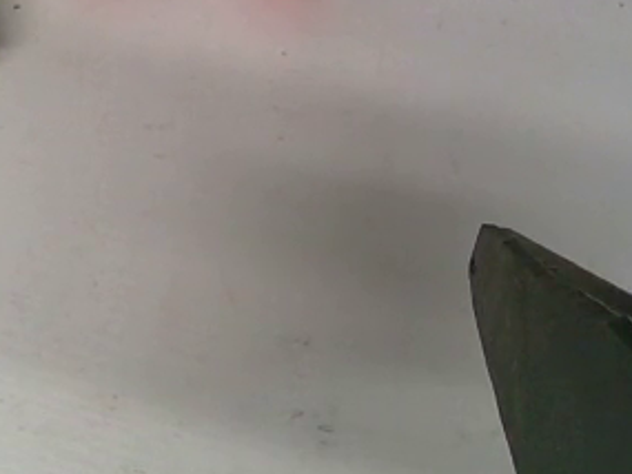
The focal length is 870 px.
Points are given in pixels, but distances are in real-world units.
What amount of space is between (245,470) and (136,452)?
31mm

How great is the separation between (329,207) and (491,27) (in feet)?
0.293

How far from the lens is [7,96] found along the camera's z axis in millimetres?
277

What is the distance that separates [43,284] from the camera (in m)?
0.258

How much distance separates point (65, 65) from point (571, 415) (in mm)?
220

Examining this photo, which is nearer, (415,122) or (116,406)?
(116,406)

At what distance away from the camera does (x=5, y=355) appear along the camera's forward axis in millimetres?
250

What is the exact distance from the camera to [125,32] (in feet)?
0.950

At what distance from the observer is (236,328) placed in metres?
0.261

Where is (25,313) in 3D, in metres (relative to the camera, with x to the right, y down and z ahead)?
(-0.086, 0.023, 0.255)

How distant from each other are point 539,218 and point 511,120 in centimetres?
3.4

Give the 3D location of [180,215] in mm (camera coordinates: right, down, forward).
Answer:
(-43, -7, 270)

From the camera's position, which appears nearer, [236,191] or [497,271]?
[497,271]

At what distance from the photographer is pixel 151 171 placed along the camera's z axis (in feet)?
0.898

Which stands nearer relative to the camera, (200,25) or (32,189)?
(32,189)

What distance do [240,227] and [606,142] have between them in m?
0.123

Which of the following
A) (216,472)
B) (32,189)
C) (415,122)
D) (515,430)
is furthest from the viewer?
(415,122)

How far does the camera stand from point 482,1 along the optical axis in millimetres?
307

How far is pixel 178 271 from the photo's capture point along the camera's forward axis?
26.4cm

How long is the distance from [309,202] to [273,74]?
1.86 inches

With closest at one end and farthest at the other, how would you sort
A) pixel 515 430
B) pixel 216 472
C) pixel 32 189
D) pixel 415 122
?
pixel 515 430
pixel 216 472
pixel 32 189
pixel 415 122

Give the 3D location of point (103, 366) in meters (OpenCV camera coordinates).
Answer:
(-0.062, 0.037, 0.252)

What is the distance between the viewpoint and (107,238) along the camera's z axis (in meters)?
0.265
